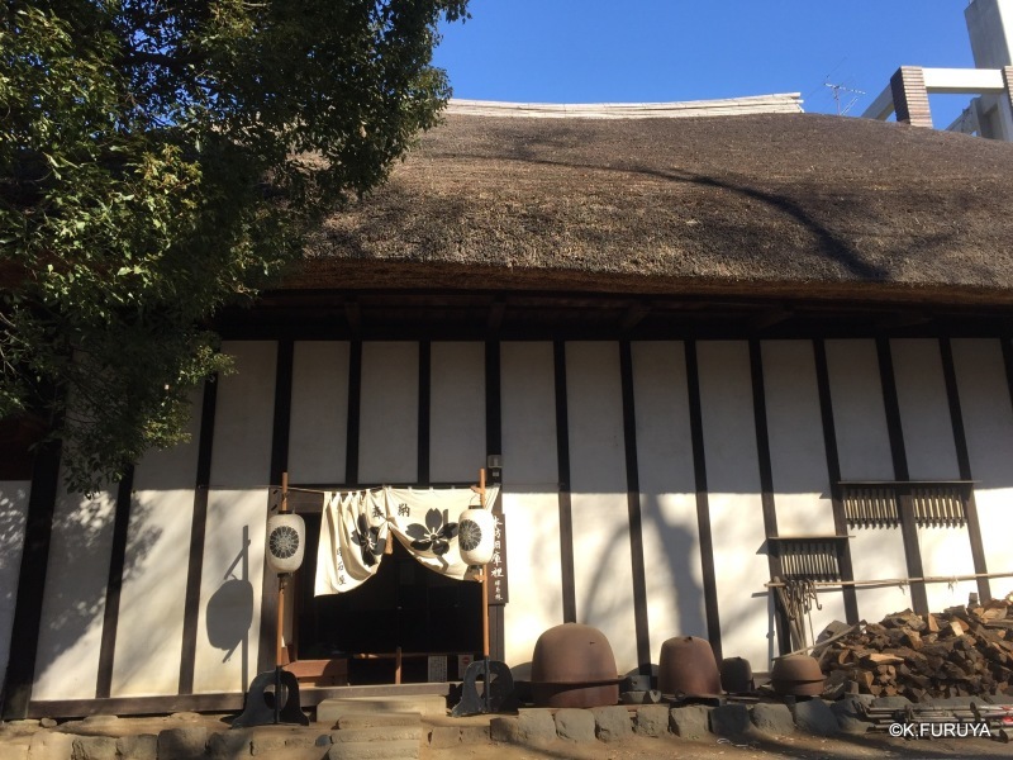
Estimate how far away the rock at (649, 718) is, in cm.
565.2
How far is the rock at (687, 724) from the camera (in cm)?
563.7
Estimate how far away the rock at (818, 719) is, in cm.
568.0
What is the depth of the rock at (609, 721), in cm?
560.2
